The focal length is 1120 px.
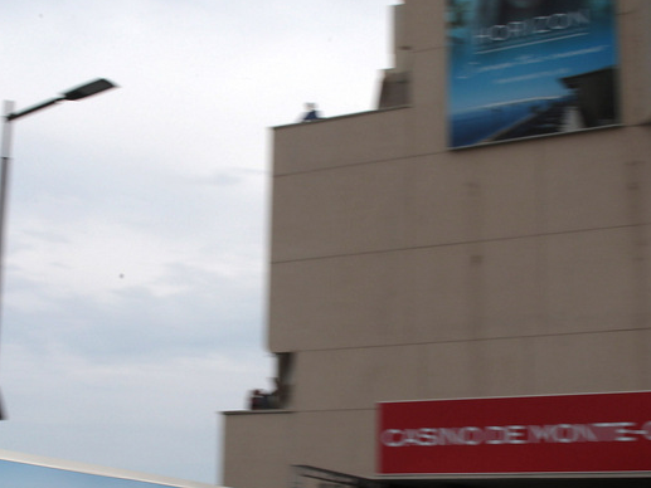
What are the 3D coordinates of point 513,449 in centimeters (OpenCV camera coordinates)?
(384, 426, 2331)

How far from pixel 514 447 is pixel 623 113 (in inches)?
391

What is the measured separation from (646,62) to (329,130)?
8682 millimetres

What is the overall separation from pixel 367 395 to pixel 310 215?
5.44m

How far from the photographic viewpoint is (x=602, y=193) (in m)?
28.6

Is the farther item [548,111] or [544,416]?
[548,111]

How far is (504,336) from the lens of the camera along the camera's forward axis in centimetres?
2880

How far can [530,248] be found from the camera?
2905cm

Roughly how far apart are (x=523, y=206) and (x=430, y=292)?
322 cm

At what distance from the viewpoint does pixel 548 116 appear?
2966 centimetres

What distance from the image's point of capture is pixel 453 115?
30623 millimetres

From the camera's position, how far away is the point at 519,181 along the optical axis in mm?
29504

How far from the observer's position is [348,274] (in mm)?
31003

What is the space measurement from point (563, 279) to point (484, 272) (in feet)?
6.63

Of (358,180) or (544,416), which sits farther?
(358,180)

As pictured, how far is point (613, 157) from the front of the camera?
28.7m

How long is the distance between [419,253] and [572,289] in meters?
4.11

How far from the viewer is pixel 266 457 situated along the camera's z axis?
30.9 metres

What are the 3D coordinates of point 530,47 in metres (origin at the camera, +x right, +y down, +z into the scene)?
(5.31, -5.12, 30.43)

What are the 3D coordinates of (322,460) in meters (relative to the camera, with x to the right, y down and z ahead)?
(-0.08, 5.91, 30.23)
